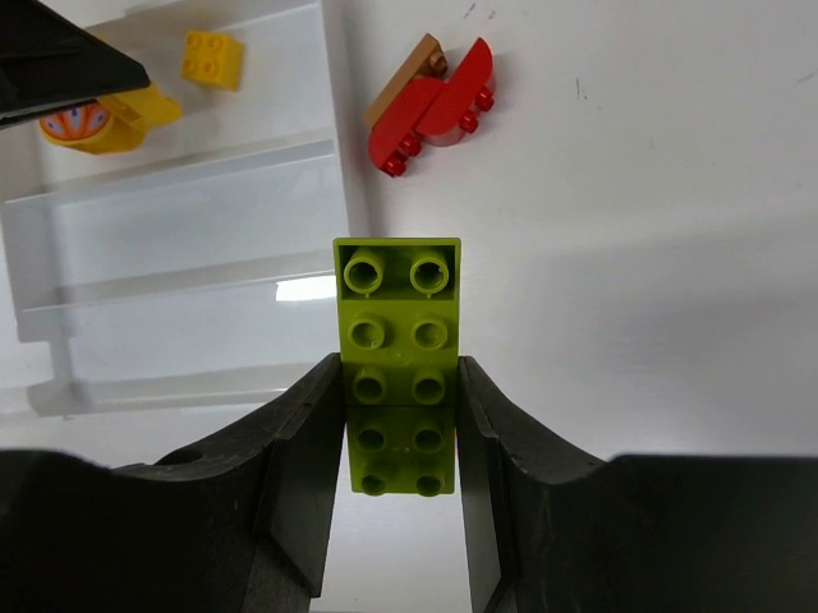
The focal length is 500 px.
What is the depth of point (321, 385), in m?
0.12
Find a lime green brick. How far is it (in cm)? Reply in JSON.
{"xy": [401, 446], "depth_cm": 14.1}
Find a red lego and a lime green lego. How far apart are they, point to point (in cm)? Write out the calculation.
Red lego: at (393, 139), depth ≈ 29.8 cm
Lime green lego: at (399, 284), depth ≈ 13.0 cm
Difference across the image ≈ 9.3 cm
Depth difference = 29.8 − 13.0 = 16.8 cm
Straight-line distance = √(difference across the image² + depth difference²) = √(9.3² + 16.8²) = 19.2 cm
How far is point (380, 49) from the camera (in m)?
0.33
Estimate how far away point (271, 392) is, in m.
0.36
